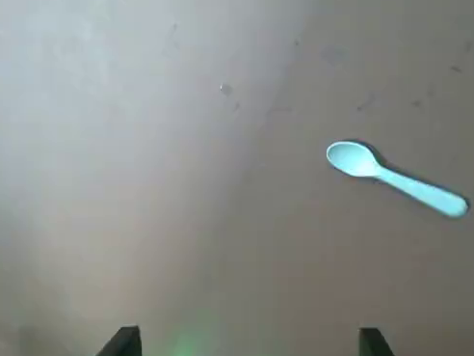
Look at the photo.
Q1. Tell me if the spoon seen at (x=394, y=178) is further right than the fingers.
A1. yes

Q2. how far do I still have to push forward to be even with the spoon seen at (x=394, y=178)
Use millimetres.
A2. 242

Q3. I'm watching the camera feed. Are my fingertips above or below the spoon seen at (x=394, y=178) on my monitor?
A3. below

